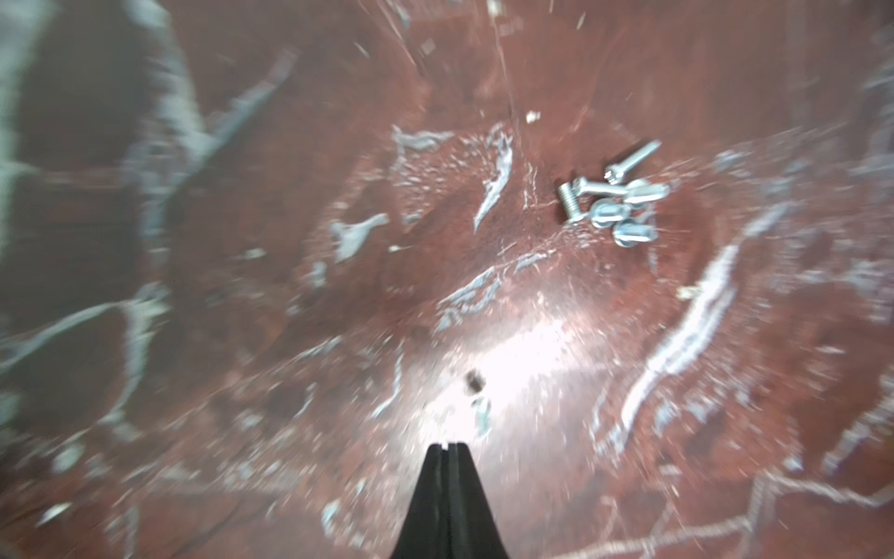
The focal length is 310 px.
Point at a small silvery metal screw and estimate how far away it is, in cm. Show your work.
Position in the image: (616, 171)
Edge pixels: (606, 179), (655, 150)
Apparent size = √((655 - 606)² + (179 - 150)²) = 57 px
Real size ≈ 2.3 cm
Depth = focal length · real size / apparent size = 310 · 2.3 / 57 = 12.5 cm
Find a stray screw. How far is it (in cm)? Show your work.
Position in the image: (631, 234)
Edge pixels: (614, 237), (654, 226)
Apparent size = √((654 - 614)² + (237 - 226)²) = 41 px
Real size ≈ 1.9 cm
Depth = focal length · real size / apparent size = 310 · 1.9 / 41 = 14.4 cm
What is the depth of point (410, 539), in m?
0.060
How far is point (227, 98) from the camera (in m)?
0.119
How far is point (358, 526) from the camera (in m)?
0.150
